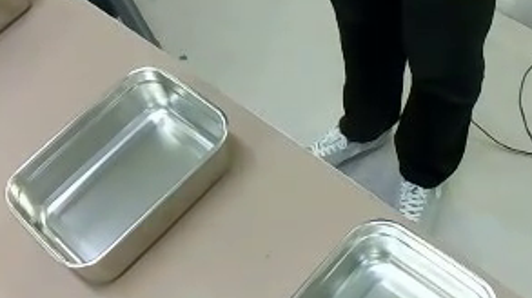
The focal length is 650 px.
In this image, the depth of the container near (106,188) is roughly 58.6 cm.
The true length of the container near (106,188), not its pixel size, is 19.1 cm.
